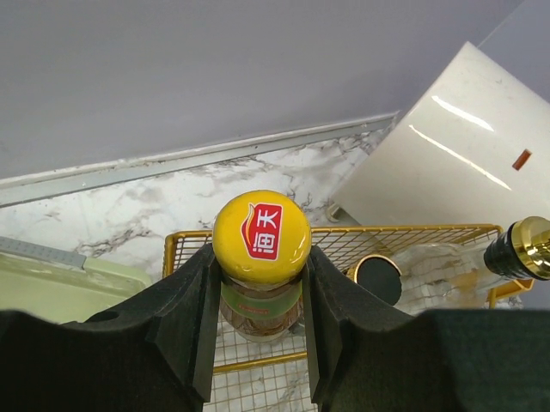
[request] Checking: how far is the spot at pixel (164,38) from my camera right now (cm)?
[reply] 29.9 centimeters.
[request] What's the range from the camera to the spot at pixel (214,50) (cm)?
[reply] 33.6 centimeters.
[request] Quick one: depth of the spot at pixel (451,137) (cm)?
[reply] 31.5 centimeters.
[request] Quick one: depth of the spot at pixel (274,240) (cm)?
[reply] 11.3 centimeters.
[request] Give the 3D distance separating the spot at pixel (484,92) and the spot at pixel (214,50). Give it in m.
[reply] 0.267 meters.
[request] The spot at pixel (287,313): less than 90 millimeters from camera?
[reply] No.
